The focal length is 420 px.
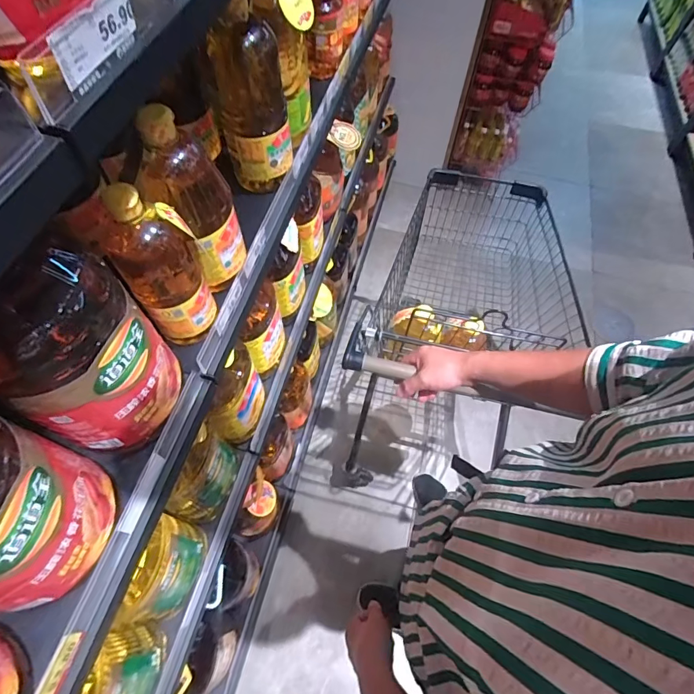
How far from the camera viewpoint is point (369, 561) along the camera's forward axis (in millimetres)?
1294

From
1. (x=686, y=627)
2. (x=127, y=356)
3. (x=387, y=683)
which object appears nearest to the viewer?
(x=686, y=627)

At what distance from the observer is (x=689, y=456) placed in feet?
0.777

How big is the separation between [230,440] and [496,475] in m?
0.622

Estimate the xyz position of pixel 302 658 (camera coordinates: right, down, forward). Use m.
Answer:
(-0.127, 0.885, 1.189)

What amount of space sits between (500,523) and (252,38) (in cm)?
70.5

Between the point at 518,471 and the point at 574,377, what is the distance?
16.1cm

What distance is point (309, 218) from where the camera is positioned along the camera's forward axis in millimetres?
1020

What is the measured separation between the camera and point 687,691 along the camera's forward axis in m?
0.163

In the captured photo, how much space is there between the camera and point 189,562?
0.771 meters

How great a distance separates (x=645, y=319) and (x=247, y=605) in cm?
180.3

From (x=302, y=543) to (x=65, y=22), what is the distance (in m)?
1.329

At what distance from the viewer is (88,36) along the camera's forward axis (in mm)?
288

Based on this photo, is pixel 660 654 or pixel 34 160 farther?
pixel 34 160

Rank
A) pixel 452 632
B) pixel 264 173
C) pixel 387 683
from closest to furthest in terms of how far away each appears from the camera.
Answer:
1. pixel 452 632
2. pixel 387 683
3. pixel 264 173

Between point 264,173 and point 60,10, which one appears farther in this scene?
point 264,173

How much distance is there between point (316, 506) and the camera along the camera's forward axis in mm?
1368

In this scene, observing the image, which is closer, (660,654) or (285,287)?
(660,654)

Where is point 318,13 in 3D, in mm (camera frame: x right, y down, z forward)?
(-59, -707, 887)

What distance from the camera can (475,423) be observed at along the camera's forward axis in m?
1.542

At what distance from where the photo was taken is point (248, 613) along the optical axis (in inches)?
41.78

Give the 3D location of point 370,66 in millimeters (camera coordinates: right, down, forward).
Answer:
(78, -932, 1394)

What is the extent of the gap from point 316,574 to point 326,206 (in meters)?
1.090
